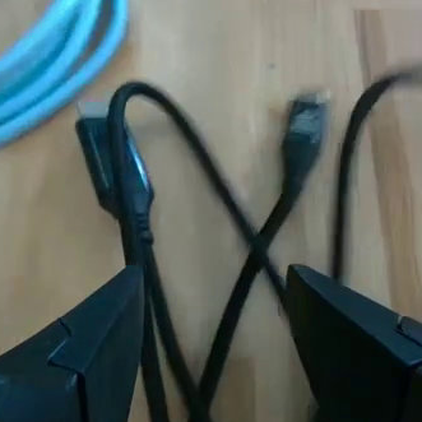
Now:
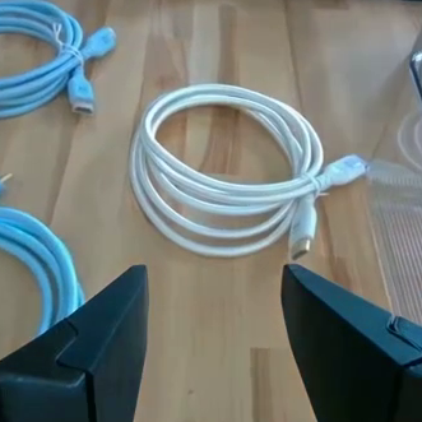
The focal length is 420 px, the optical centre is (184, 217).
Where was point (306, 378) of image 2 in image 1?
on the gripper
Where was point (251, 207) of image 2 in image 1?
out of view
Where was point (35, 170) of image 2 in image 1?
out of view
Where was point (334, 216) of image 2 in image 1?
out of view
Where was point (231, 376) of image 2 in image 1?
[326, 49]
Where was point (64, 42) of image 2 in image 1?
out of view
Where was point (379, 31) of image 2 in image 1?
out of view
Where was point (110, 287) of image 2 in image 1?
on the gripper
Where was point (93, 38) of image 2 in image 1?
out of view
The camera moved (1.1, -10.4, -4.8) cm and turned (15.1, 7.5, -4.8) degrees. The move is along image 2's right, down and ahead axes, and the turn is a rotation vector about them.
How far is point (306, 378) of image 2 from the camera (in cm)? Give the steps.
Same point in image 1: it moves with the camera, so can't triangulate
Depth by eye ≈ 9.3 cm
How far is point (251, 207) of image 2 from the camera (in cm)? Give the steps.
Same point in image 1: out of view, so can't triangulate
Depth by eye ≈ 27.7 cm
